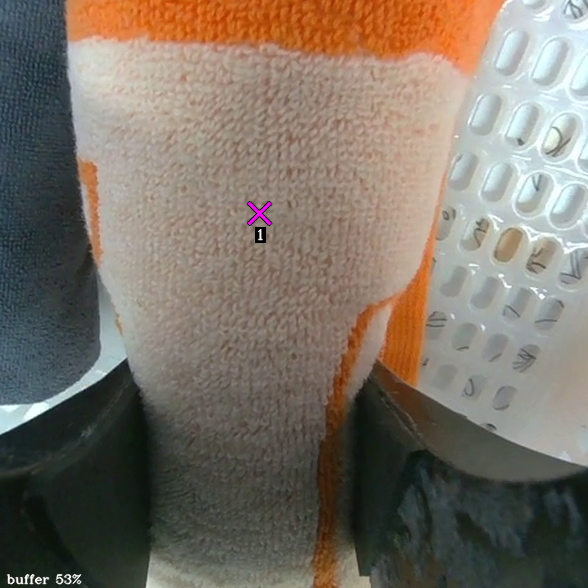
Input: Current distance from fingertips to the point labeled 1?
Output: 7.3 centimetres
